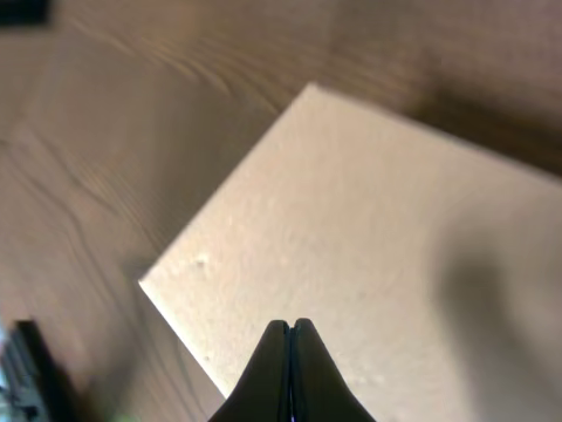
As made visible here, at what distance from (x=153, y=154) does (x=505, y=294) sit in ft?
1.32

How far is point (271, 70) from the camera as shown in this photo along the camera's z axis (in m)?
0.36

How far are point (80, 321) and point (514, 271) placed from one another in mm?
482

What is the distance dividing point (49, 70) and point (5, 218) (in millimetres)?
283

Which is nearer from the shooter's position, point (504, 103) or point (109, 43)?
point (504, 103)

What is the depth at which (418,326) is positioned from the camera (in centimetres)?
13.9

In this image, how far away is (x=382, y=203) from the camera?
16.0 centimetres

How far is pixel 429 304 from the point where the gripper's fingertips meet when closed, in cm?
7.0

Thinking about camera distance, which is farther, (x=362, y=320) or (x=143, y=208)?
(x=143, y=208)

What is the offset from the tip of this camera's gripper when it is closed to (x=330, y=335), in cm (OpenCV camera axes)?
(1.9, 1.6, 5.9)

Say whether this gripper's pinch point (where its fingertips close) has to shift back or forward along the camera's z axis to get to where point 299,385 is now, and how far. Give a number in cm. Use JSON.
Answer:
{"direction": "back", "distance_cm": 3.0}

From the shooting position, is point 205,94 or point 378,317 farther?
point 205,94

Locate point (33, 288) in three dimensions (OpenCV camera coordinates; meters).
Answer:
(-0.361, 0.113, 0.557)

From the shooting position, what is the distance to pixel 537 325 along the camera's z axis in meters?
0.12

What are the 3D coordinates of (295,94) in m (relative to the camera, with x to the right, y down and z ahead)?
(0.013, -0.104, 0.340)

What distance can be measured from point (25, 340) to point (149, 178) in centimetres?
27.9

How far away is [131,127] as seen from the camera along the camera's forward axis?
1.616 ft

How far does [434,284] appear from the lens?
0.462 feet

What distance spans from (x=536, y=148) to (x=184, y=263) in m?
0.21

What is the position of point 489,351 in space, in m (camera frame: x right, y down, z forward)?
(0.071, 0.047, 0.127)

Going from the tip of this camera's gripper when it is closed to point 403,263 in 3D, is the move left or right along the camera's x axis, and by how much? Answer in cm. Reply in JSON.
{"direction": "right", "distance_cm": 4.7}

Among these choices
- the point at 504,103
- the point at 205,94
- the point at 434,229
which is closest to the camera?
the point at 434,229

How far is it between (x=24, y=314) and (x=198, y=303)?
1.685 ft

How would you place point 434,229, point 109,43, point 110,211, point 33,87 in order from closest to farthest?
1. point 434,229
2. point 110,211
3. point 109,43
4. point 33,87

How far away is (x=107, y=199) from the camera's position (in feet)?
1.60

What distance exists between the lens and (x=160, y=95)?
46.7cm

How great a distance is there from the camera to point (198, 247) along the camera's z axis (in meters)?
0.19
